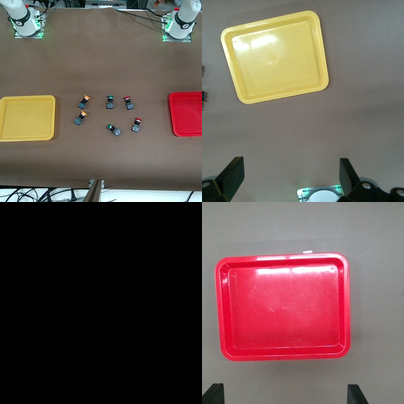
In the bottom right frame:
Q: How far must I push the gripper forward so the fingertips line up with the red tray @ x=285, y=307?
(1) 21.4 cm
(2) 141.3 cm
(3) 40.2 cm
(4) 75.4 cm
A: 3
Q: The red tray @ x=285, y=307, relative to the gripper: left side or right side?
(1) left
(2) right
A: 1
